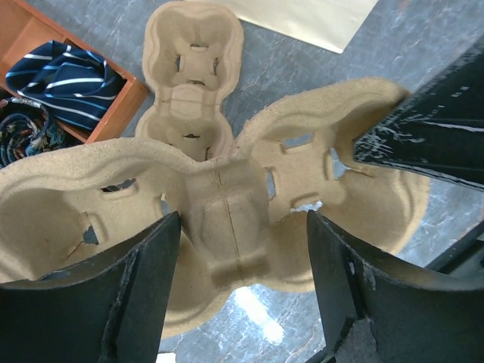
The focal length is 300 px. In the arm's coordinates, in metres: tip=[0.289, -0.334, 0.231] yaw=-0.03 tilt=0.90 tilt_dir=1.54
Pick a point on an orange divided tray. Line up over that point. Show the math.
Orange divided tray: at (27, 28)
Spot straight below the gripper: (243, 219)
Error right in the picture ≈ -0.266 m
Error up in the picture ≈ 0.214 m
Picture right, in the arm's axes = (cos(yaw), sin(yaw)) = (cos(-0.03), sin(-0.03)) = (1.000, -0.030)
Picture up, in the arm's axes = (-sin(yaw), cos(yaw)) = (0.030, 1.000)
Move = error right × picture right + error up × picture up = -0.266 × (1.000, -0.030) + 0.214 × (0.030, 1.000) = (-0.260, 0.222) m
Target = tip + move = (0.289, -0.334) + (-0.260, 0.222) = (0.029, -0.112) m
Length of the move = √((-0.260)² + 0.222²) = 0.342 m
Lined up before the move (within 0.02 m)? 0.342 ≥ 0.02, so no
